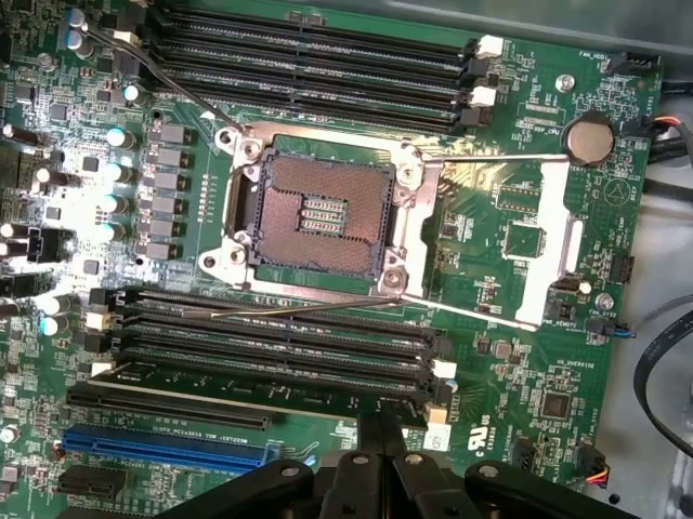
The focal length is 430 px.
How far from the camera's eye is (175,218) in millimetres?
192

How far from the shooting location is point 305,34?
18.5 cm

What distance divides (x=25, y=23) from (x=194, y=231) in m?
0.118

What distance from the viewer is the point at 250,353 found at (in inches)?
7.67

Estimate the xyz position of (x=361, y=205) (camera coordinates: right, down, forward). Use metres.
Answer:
(0.007, -0.026, 0.191)

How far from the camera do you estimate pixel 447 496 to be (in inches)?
3.34

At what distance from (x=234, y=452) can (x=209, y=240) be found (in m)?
0.098

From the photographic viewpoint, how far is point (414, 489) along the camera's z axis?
0.296 ft

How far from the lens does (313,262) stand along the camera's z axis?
0.192m

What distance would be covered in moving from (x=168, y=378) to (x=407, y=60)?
0.562 feet

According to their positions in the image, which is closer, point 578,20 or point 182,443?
point 578,20

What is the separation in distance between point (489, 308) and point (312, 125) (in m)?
0.117

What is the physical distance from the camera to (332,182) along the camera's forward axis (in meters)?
0.191

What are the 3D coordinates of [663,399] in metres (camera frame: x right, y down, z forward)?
(0.161, 0.069, 0.213)

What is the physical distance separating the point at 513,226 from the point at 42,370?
0.229 meters

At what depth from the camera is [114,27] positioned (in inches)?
7.35

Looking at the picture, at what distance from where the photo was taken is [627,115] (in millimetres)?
191

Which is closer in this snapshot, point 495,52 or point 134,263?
point 495,52

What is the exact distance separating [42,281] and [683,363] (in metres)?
0.313

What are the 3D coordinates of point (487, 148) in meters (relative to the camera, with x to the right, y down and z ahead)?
(0.064, -0.052, 0.192)

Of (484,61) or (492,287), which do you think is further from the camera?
(492,287)
